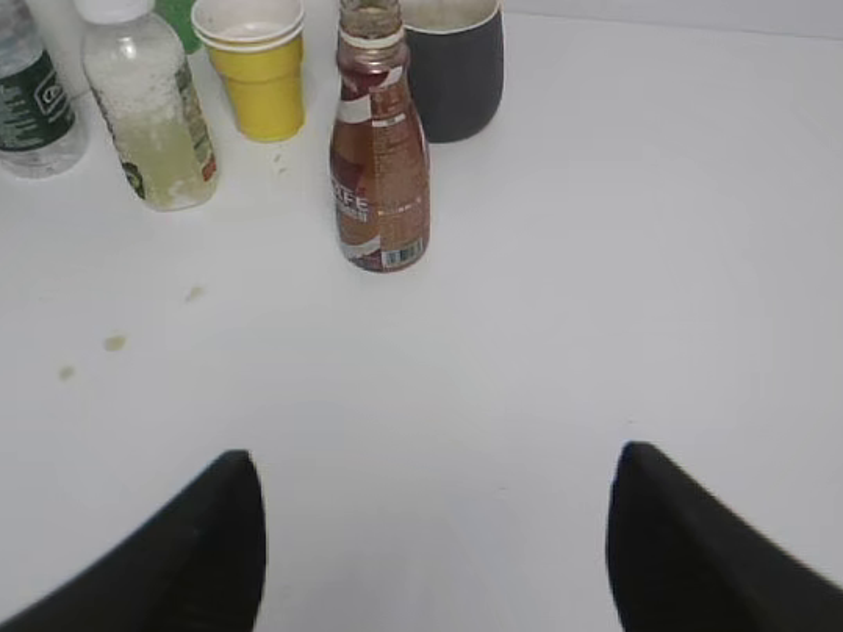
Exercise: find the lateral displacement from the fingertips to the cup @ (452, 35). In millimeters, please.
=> 16 mm right
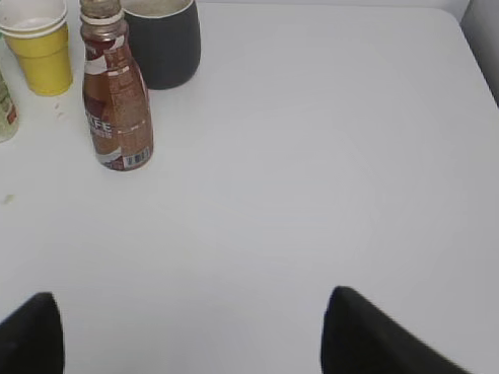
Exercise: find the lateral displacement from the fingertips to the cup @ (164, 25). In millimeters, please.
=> 21 mm left
